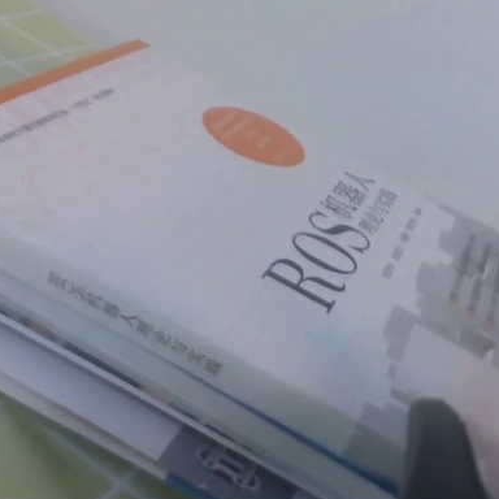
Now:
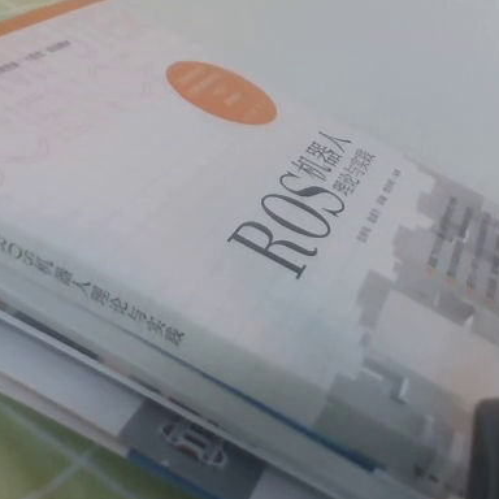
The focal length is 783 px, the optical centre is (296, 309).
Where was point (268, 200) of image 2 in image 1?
[298, 238]
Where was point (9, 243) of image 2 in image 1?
[62, 279]
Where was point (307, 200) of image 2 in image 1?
[335, 238]
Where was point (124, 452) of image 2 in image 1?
[163, 476]
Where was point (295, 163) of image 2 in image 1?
[323, 202]
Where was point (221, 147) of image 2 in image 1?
[254, 188]
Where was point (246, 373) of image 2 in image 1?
[279, 402]
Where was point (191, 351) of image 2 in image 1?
[228, 380]
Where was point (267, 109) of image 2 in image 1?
[295, 151]
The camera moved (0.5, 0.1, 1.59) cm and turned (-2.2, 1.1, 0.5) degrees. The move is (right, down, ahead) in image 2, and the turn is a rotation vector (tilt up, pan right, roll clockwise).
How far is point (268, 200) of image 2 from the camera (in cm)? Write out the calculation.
In image 1: (298, 238)
Lens distortion: small
Without the rotation = (298, 238) rotated by (2.2, -1.1, -0.5) degrees = (282, 208)
Disparity in x = 282 - 268 = 14 px
Pixels from centre = 282 - 296 = -14 px
Depth = (focal length * move right - pixels from centre * move ahead) / disparity = (783 * 0.5 - (-14) * 1.59) / 14 = (391.5 - (-22.26)) / 14 = 413.76 / 14 = 29.6 cm
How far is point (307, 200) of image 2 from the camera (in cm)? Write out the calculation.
In image 1: (335, 238)
Lens distortion: small
Without the rotation = (335, 238) rotated by (2.2, -1.1, -0.5) degrees = (319, 207)
Disparity in x = 319 - 307 = 12 px
Pixels from centre = 319 - 296 = 23 px
Depth = (focal length * move right - pixels from centre * move ahead) / disparity = (783 * 0.5 - 23 * 1.59) / 12 = (391.5 - 36.57) / 12 = 354.93 / 12 = 29.6 cm
